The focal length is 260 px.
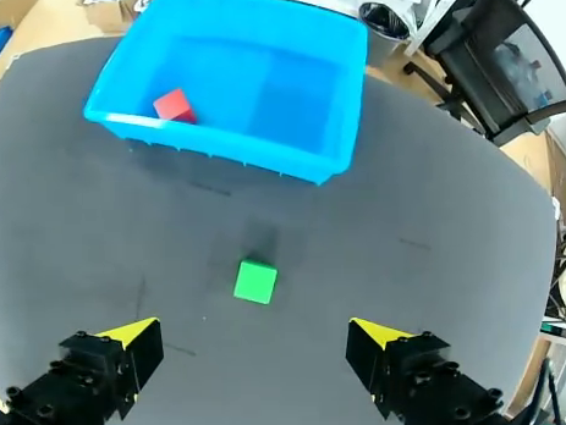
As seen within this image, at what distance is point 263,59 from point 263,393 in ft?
1.175

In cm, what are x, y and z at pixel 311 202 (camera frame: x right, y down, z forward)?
(2.6, -1.0, 24.2)

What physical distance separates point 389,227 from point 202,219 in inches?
7.20

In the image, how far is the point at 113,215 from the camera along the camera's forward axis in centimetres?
22.1

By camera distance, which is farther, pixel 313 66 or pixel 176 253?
pixel 313 66

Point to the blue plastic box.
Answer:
(318, 155)

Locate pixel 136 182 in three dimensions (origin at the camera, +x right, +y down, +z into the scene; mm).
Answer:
(-145, -32, 227)

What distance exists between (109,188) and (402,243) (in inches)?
12.14

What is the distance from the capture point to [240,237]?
9.13 inches

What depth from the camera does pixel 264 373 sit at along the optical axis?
0.218 meters

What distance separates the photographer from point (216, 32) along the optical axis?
9.53 inches

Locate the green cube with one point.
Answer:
[257,281]

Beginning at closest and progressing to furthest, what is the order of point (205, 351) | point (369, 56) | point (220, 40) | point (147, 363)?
1. point (147, 363)
2. point (205, 351)
3. point (220, 40)
4. point (369, 56)

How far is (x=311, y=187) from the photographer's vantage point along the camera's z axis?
244 mm

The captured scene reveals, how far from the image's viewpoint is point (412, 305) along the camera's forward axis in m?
0.240

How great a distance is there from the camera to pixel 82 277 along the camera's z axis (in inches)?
8.20

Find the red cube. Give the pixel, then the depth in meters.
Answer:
[174, 104], 0.209 meters

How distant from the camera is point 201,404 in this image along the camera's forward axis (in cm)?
20.6

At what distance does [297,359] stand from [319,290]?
0.242 feet

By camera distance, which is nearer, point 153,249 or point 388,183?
point 153,249
